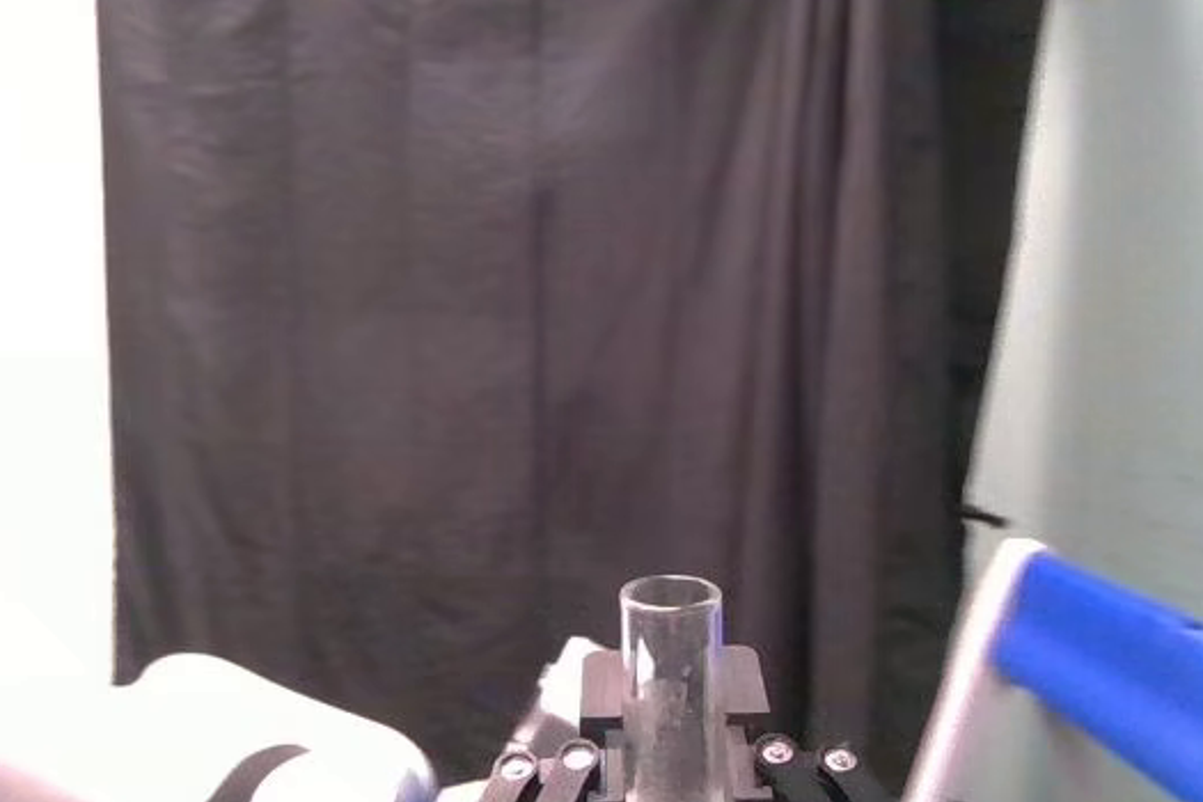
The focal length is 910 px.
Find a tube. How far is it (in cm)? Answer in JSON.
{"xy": [677, 787], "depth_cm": 14.6}
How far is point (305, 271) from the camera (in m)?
1.303
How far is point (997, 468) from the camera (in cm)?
134.0
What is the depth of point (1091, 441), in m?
1.107
